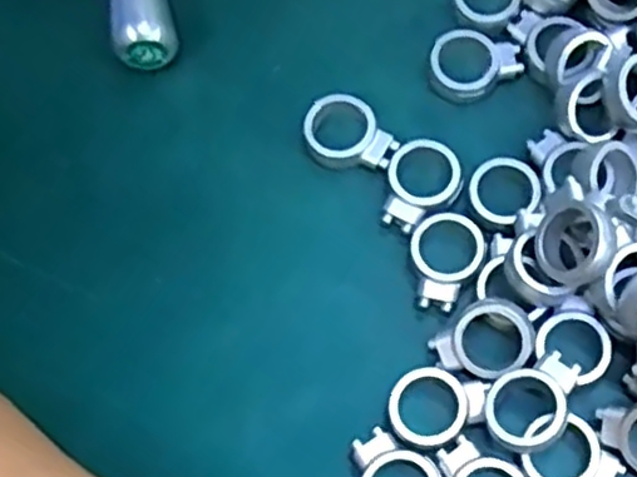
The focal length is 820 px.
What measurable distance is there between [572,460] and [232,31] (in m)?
0.204

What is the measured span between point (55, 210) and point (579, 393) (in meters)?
0.198

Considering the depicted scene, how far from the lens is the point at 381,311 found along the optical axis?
0.928 feet

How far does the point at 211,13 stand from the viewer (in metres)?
0.333

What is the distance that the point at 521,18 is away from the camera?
31.0 centimetres

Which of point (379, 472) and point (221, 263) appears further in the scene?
point (221, 263)

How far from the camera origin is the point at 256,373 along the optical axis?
289 mm

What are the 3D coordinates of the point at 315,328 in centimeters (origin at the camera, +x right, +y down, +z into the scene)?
(0.0, 3.2, 28.8)

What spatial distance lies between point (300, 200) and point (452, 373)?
8.5 cm

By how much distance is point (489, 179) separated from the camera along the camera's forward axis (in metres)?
0.286

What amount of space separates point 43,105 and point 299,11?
0.330 feet

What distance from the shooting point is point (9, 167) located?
32.4cm

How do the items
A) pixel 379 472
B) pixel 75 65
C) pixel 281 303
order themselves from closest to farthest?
pixel 379 472, pixel 281 303, pixel 75 65

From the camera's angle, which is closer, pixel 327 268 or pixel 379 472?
pixel 379 472

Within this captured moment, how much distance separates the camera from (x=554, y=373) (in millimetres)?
250

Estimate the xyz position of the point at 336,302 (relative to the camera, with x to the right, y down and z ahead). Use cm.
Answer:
(0.7, 2.3, 28.8)

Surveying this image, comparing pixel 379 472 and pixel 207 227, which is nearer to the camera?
pixel 379 472

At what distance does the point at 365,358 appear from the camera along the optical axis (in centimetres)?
28.1

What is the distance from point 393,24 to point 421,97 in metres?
0.037

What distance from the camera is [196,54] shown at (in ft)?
1.081

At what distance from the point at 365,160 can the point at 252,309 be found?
0.066 m

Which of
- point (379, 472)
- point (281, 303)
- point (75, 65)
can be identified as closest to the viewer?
point (379, 472)

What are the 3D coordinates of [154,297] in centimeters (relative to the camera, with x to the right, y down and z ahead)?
(-5.5, 2.1, 29.9)
